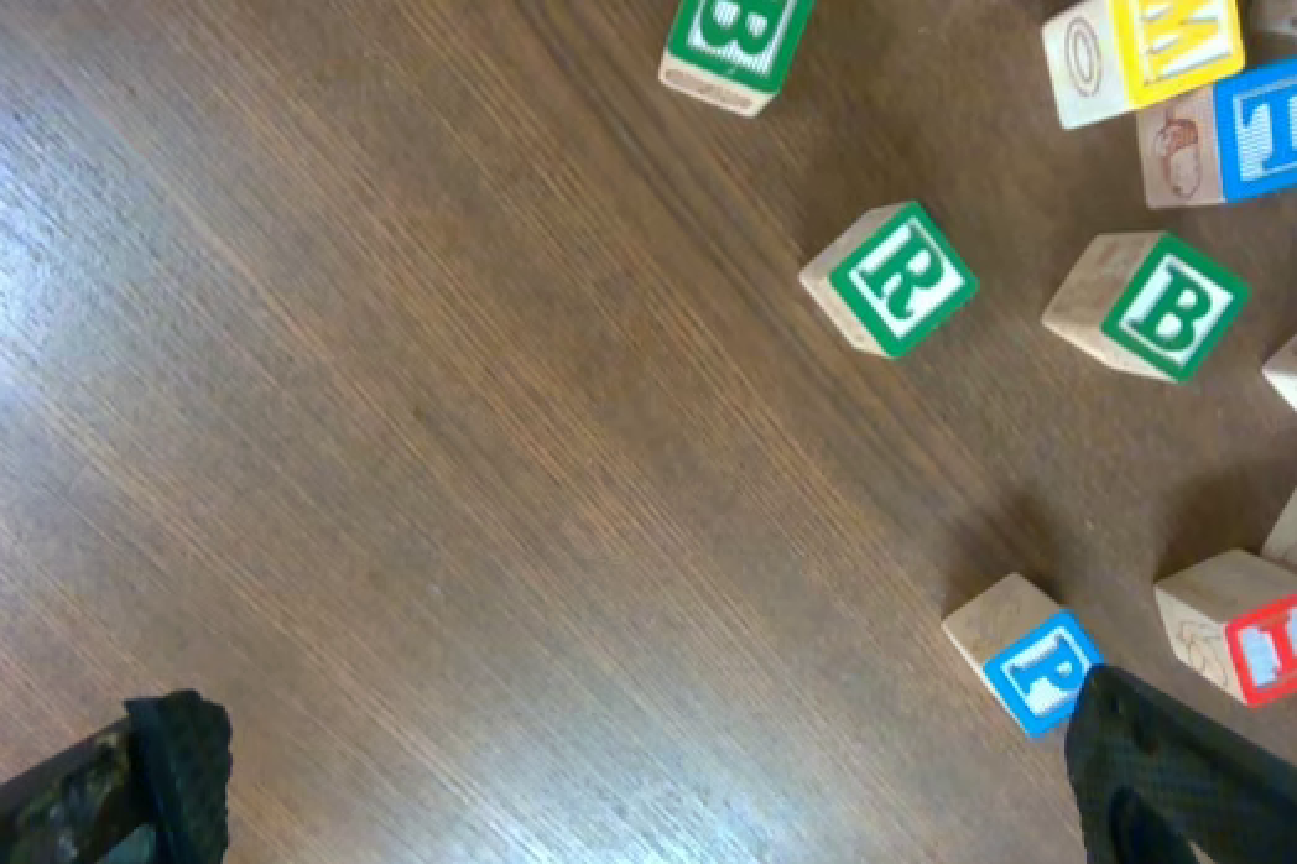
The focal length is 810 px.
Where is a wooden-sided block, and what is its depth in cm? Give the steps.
Location: (1028, 647)
Opposite edges: (988, 684), (1070, 616)
Apparent size = sqrt((1070 - 988)**2 + (684 - 616)**2) = 107 px
Real size ~ 3.0 cm
Distance = focal length * real size / apparent size = 810 * 3.0 / 107 = 22.7 cm
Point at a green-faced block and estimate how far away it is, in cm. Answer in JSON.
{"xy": [748, 53], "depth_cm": 19.6}
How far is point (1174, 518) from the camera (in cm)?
25.6
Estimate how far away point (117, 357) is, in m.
0.24
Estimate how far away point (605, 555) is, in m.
0.26
